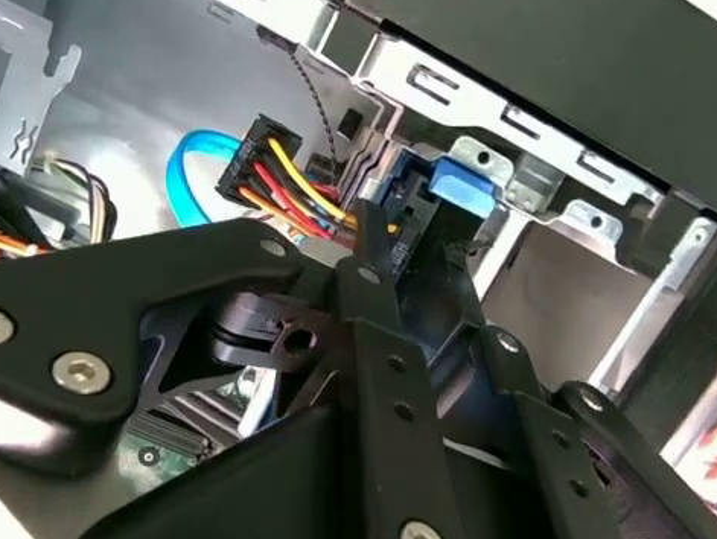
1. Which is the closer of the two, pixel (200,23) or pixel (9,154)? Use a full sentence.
In this photo, of pixel (200,23) and pixel (9,154), the one closer to the camera is pixel (9,154).
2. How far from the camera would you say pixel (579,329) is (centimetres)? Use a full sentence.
In camera coordinates, pixel (579,329) has a depth of 21.5 cm.
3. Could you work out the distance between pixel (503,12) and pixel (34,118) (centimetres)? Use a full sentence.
The straight-line distance between pixel (503,12) and pixel (34,118) is 19.3 cm.
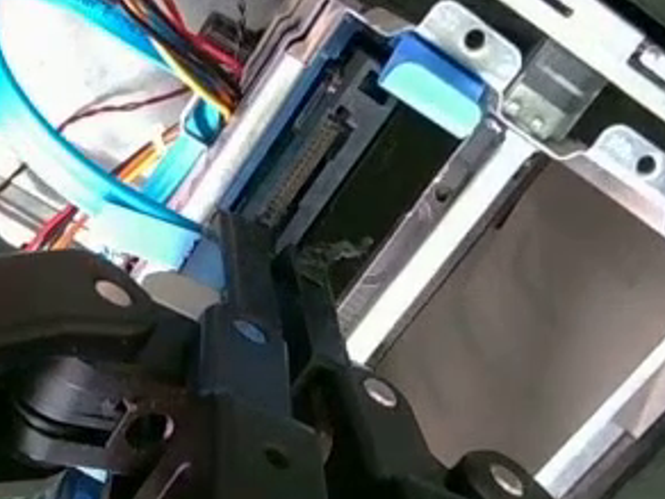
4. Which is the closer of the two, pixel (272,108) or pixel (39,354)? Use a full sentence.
In this photo, of pixel (272,108) and pixel (39,354), the one closer to the camera is pixel (39,354).
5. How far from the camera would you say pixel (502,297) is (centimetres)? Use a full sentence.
In camera coordinates, pixel (502,297) has a depth of 27.7 cm.
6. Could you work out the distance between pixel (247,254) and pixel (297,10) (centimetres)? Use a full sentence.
The straight-line distance between pixel (247,254) and pixel (297,10) is 7.2 cm.
